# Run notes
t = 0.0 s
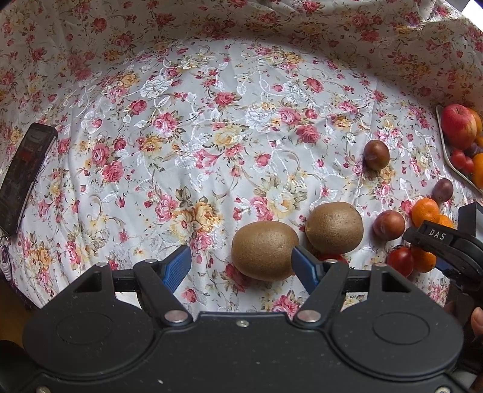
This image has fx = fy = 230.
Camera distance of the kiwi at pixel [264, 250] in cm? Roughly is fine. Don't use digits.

Seventeen centimetres

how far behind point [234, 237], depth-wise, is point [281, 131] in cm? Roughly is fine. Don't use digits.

Five centimetres

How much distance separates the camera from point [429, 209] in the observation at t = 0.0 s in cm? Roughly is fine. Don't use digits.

Twenty centimetres

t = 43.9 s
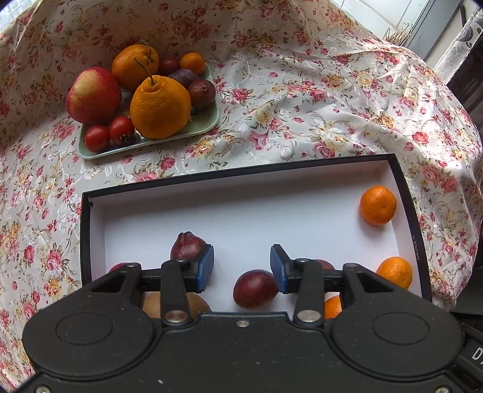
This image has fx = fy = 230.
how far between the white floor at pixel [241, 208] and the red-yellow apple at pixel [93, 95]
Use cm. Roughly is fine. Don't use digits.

Twenty-one centimetres

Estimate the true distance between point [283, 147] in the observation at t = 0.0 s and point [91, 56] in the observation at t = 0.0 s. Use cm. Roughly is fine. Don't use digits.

Thirty-four centimetres

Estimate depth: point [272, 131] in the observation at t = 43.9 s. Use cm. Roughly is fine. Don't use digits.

Twenty-five centimetres

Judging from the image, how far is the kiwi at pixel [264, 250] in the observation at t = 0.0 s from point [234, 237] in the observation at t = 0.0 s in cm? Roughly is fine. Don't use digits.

Three centimetres

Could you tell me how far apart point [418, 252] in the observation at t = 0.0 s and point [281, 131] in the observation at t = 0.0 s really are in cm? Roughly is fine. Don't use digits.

Twenty centimetres

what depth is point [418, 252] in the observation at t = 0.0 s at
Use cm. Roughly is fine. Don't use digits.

Eighteen centimetres

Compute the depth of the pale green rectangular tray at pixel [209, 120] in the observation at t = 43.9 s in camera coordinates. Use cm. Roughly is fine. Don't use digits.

Twenty-five centimetres

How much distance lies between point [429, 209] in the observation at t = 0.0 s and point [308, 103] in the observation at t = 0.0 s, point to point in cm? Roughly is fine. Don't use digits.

Twenty centimetres

